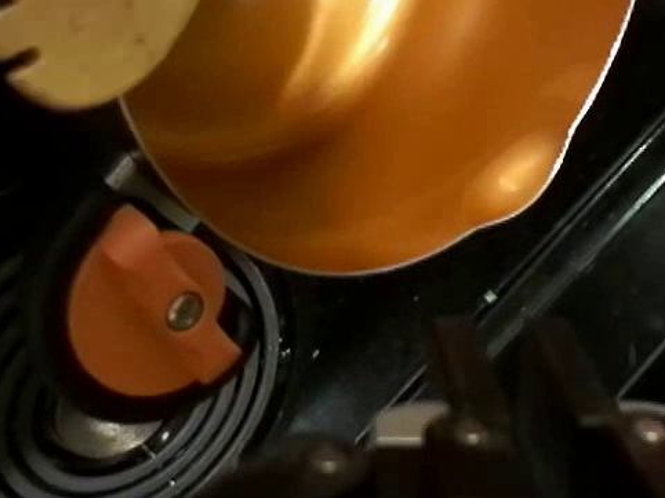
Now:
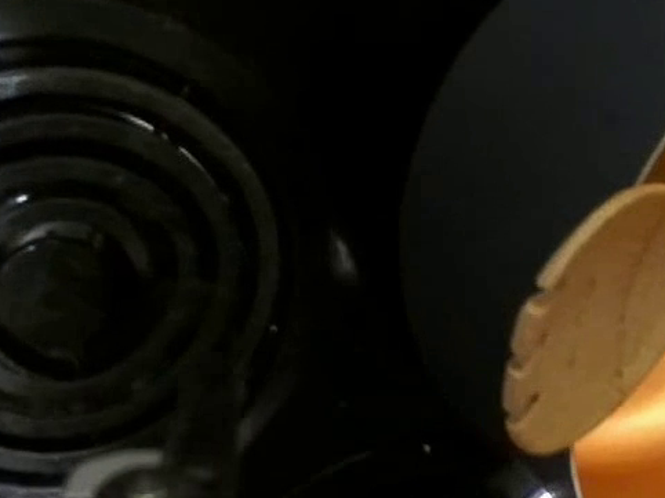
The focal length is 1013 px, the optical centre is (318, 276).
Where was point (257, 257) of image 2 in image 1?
out of view
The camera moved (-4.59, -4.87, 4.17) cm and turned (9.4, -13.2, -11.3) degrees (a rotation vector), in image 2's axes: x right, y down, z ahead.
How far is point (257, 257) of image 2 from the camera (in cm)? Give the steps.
In image 1: out of view, so can't triangulate
Depth ≈ 33.9 cm
